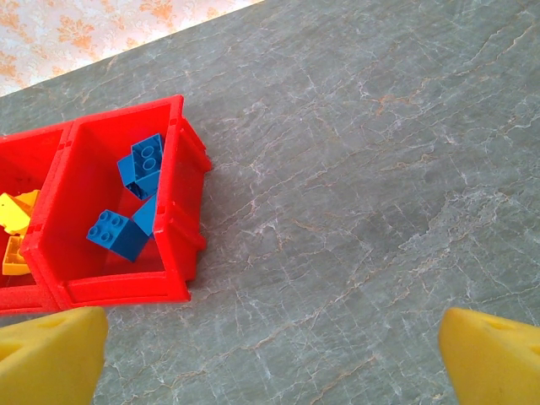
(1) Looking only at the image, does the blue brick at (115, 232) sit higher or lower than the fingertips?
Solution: In the image, the blue brick at (115, 232) appears higher than the fingertips.
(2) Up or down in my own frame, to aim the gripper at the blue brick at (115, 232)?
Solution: Go down.
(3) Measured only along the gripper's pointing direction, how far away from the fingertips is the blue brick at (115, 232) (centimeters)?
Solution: 18.5 centimeters or so.
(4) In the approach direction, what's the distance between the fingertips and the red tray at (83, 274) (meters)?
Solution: That'd be 0.170 meters.
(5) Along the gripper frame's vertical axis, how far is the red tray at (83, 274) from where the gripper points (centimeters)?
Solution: Shift 12.0 centimeters down.
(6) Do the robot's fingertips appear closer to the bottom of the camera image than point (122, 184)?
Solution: Yes.
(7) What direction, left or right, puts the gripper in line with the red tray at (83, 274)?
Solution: Pretty sure it's left.
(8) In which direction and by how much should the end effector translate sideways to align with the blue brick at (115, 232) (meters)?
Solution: Roughly 0.143 meters left.
